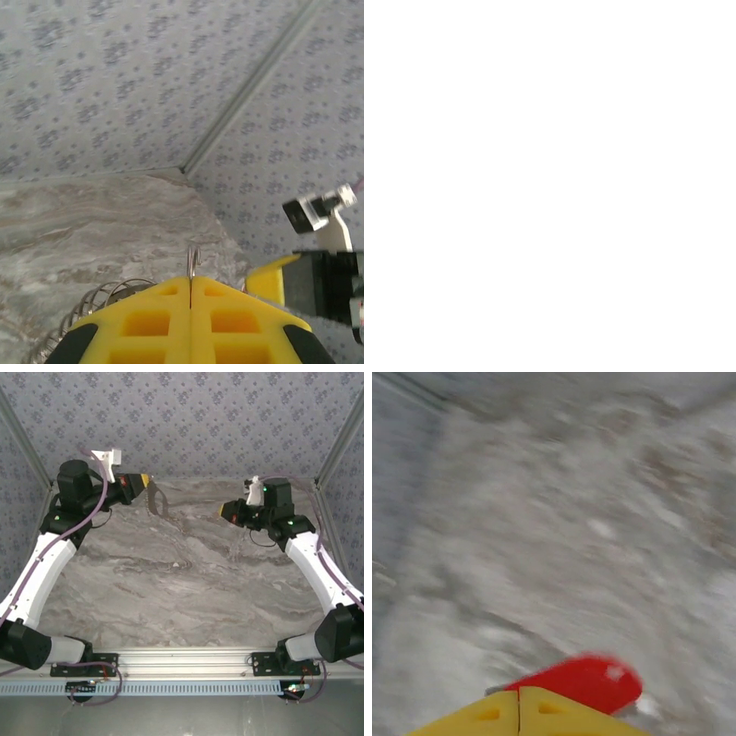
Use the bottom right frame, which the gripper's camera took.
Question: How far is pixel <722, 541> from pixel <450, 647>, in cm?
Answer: about 38.6 centimetres

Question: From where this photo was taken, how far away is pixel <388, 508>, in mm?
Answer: about 794 millimetres

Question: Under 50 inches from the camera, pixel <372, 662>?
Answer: yes

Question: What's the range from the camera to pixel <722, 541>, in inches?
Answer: about 14.4 inches

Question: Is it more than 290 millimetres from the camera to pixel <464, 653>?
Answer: yes

